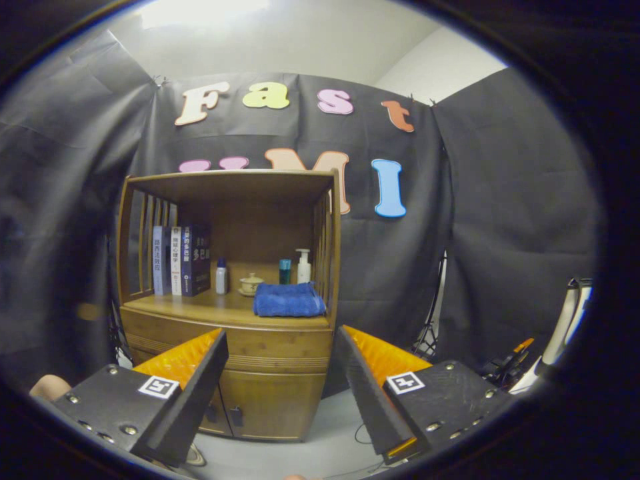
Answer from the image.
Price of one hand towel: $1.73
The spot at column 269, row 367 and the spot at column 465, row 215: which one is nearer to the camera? spot at column 269, row 367
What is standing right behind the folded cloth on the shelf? A white pump bottle and a small teal container stand behind the folded cloth.
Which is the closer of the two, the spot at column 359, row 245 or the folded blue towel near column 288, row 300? folded blue towel near column 288, row 300
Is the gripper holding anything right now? No, the gripper's fingers are open with nothing between them.
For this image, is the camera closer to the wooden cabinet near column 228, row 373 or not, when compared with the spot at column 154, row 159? yes
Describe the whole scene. A wooden cabinet with an open shelf stands in front of black fabric hung on the walls, with large colorful letters on the fabric. The shelf holds upright books, a few bottles, a small lidded pot and a folded blue towel. Two black and orange gripper fingers reach in from the bottom of the view.
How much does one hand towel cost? $1.73
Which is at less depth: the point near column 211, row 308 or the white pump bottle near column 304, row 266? point near column 211, row 308
